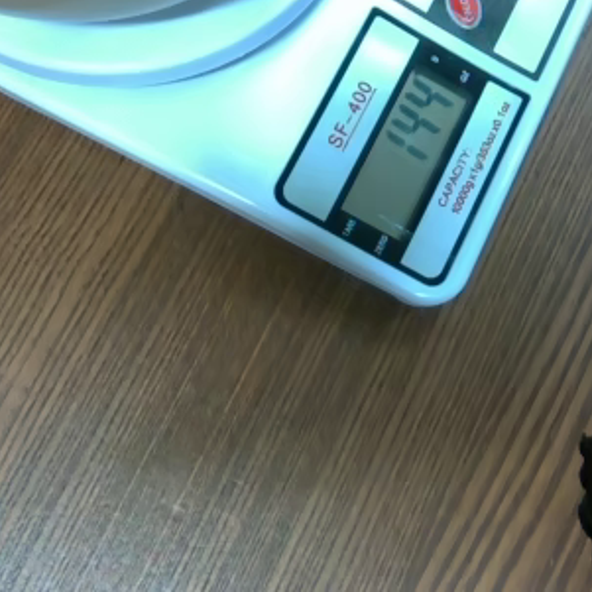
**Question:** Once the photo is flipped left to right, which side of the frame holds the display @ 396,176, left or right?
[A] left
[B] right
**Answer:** [A] left

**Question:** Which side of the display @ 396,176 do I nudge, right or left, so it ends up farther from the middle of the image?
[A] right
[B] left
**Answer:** [B] left

